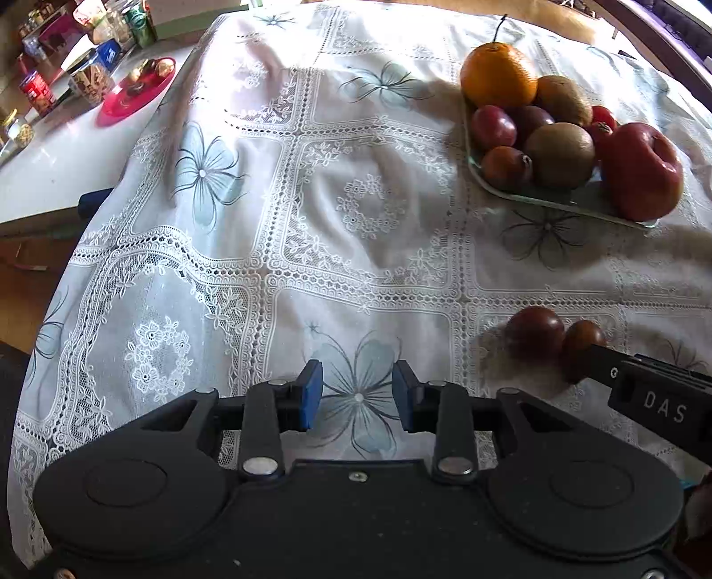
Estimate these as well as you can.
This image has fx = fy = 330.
how far away is pixel (x=218, y=180) from the camera in this shot
(A) 7.4 centimeters
(B) 14.8 centimeters
(C) 10.5 centimeters
(D) 21.0 centimeters
D
Less than 13 centimeters from the camera: is that where pixel (x=511, y=299) is?
(A) Yes
(B) No
B
the depth at pixel (x=456, y=420)?
(A) 5.1 centimeters
(B) 11.9 centimeters
(C) 7.8 centimeters
C
Which is nearer to us in this shot, pixel (x=468, y=388) or pixel (x=127, y=427)?
(A) pixel (x=127, y=427)
(B) pixel (x=468, y=388)
A
